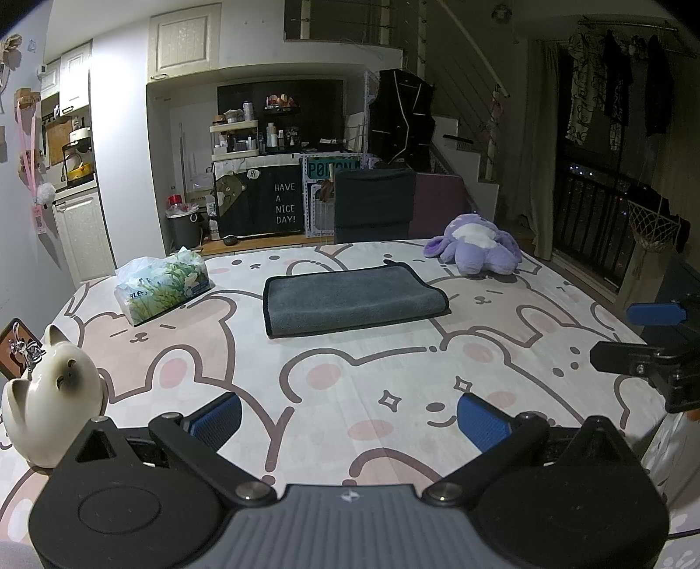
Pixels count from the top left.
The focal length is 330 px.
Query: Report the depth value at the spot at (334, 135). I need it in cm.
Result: About 226 centimetres from the camera.
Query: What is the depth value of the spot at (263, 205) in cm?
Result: 214 centimetres, roughly.
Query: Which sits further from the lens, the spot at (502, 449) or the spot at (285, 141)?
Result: The spot at (285, 141) is farther.
